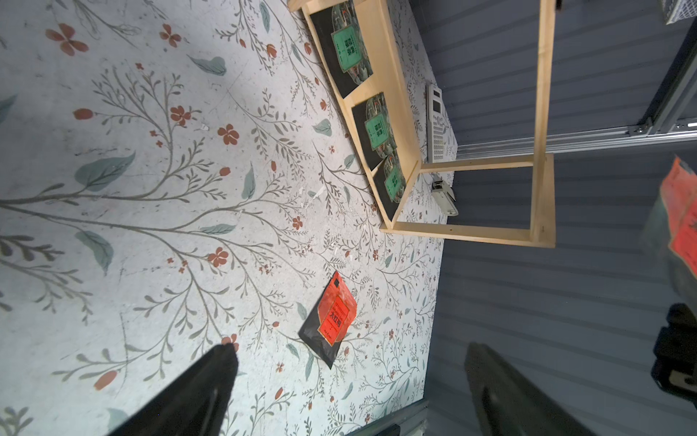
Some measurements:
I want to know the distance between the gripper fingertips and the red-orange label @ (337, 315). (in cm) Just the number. 24.1
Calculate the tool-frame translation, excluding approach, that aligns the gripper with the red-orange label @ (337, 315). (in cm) left 1.4 / down 16.7
